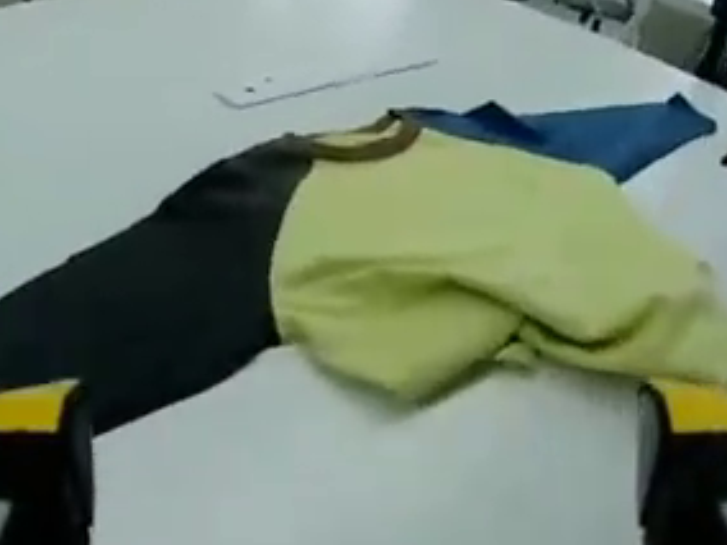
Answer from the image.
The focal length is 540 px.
1. Of the spot at pixel (293, 200) and the spot at pixel (549, 379), which lies nearer to the camera?
The spot at pixel (549, 379).
2. Could you work out the distance between the spot at pixel (293, 200) and the spot at pixel (257, 298)?
Roughly 3.9 inches.
3. At what distance from the camera does the spot at pixel (142, 446) appear?
Roughly 9.3 inches.
4. What's the camera depth reading for the spot at pixel (362, 57)?
Roughly 25.0 inches.
5. Which of the spot at pixel (257, 298) and the spot at pixel (477, 459) is at the greater distance from the camera?
The spot at pixel (257, 298).
